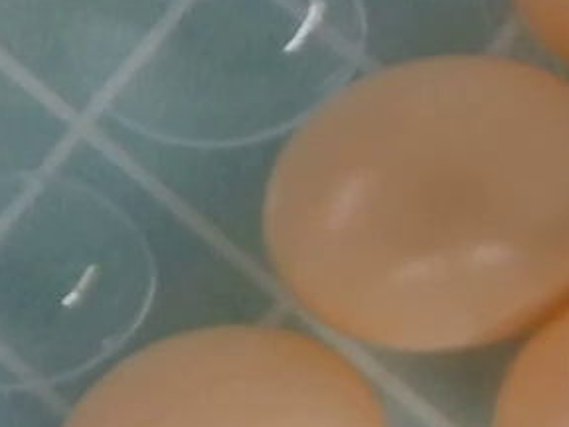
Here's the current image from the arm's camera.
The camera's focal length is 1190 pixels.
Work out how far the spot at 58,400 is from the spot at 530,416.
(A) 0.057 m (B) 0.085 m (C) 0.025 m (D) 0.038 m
B
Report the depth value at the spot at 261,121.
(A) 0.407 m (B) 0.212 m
B
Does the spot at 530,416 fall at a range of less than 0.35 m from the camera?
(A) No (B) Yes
B
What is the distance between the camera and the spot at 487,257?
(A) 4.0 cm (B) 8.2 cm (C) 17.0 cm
C
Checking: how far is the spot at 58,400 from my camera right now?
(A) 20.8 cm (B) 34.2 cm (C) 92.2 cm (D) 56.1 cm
A
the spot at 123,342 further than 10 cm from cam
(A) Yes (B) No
A
